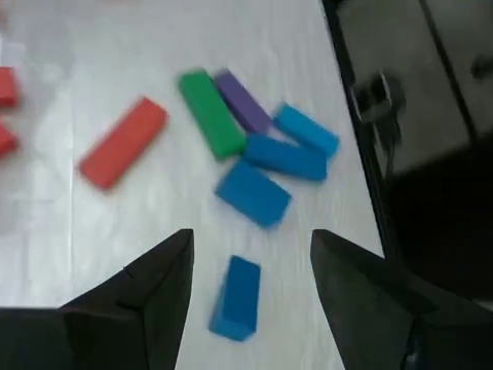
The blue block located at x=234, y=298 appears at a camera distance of 26 cm.
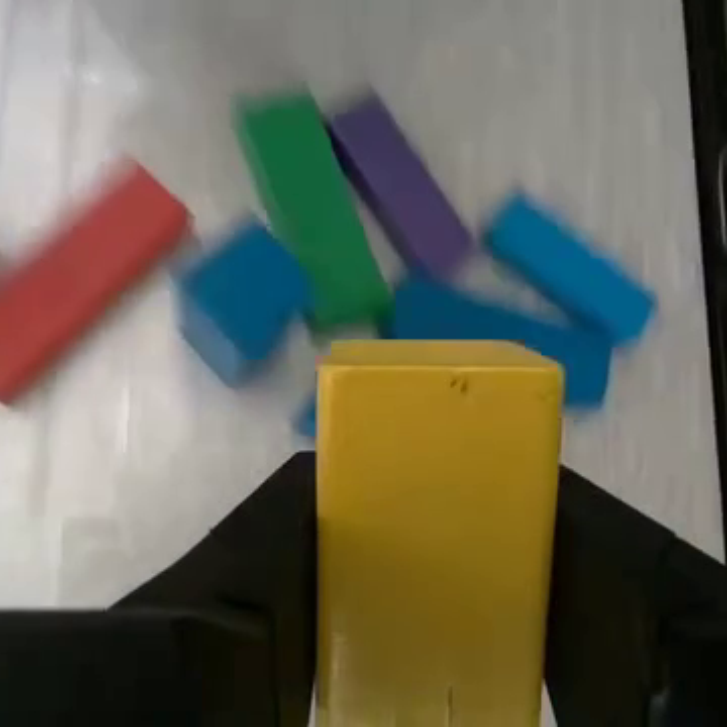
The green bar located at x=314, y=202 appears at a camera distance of 24 cm.
